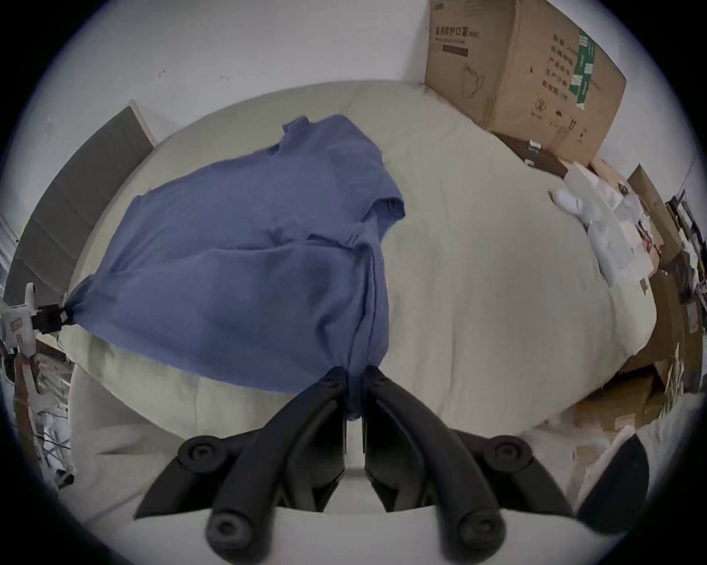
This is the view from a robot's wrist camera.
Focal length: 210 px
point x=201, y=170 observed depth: 30 cm.
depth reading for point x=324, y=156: 28 cm.
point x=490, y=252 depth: 20 cm.
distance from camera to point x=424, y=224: 22 cm.
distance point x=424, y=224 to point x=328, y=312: 14 cm.
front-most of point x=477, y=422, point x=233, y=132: Point x=477, y=422.
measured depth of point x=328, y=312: 17 cm.
